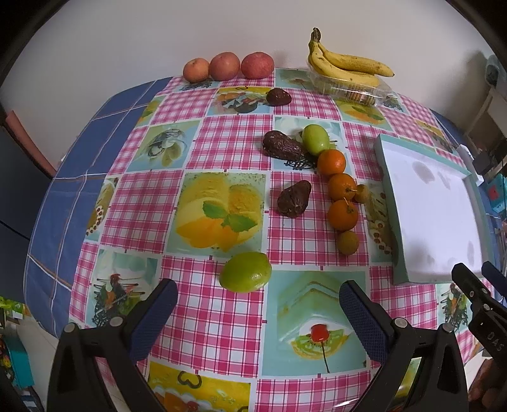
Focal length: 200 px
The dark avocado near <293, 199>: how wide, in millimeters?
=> 32 millimeters wide.
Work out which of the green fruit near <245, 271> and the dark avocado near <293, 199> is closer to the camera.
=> Looks like the green fruit.
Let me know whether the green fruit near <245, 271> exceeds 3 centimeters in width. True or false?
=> true
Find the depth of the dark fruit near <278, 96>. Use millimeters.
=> The depth is 280 millimeters.
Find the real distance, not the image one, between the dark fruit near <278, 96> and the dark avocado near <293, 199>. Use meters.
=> Best guess: 0.208 meters.
